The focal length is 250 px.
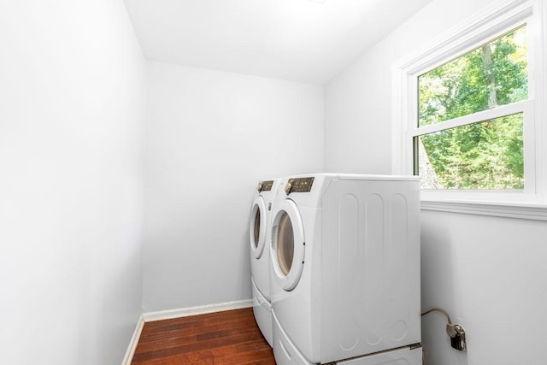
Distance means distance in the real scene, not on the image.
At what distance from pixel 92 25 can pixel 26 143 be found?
0.70 meters

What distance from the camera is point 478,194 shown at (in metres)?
1.37

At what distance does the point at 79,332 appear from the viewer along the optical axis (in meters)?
0.98

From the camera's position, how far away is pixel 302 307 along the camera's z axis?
123 cm

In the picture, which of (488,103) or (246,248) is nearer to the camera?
(488,103)

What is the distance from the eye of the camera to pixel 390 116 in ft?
6.21

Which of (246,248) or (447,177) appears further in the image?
(246,248)

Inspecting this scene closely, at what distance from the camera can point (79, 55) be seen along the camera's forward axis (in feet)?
3.10

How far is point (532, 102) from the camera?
114 centimetres

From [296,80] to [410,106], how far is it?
4.21 feet

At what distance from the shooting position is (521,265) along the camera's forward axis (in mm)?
1112

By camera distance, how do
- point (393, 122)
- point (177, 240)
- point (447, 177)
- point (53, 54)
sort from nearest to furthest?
1. point (53, 54)
2. point (447, 177)
3. point (393, 122)
4. point (177, 240)

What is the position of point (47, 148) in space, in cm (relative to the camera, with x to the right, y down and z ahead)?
(-67, -10, 76)

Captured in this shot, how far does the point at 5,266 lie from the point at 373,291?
1352mm

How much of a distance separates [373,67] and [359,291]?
1.71 m

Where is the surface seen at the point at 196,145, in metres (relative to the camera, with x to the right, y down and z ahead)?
(-0.72, -0.34, 2.38)

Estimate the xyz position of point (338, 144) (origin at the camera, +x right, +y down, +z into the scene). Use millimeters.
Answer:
(647, -381, 2520)

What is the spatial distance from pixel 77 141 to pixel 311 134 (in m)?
2.19

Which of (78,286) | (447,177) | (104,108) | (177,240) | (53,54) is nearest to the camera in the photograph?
(53,54)

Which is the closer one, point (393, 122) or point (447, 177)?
point (447, 177)

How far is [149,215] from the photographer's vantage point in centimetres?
222

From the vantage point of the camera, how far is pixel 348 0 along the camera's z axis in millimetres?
1536

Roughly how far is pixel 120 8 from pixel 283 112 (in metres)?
1.57
